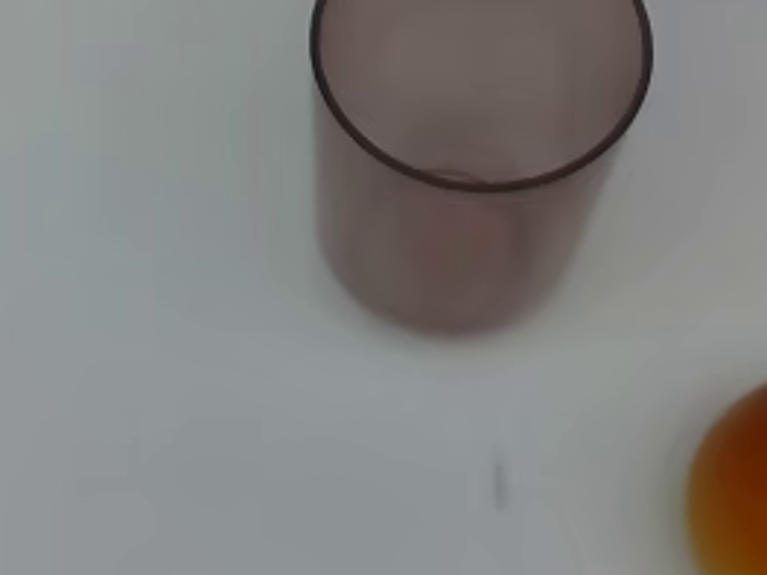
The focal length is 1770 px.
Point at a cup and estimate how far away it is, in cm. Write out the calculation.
Location: (482, 45)
Edges: (316, 116), (634, 116)
Span in the image = 634 - 316 = 318 px
True span ~ 6.6 cm
Depth = focal length * true span / span in the image = 1770 * 6.6 / 318 = 36.7 cm
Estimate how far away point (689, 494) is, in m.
0.407
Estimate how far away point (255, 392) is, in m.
0.435
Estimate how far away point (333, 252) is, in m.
0.434
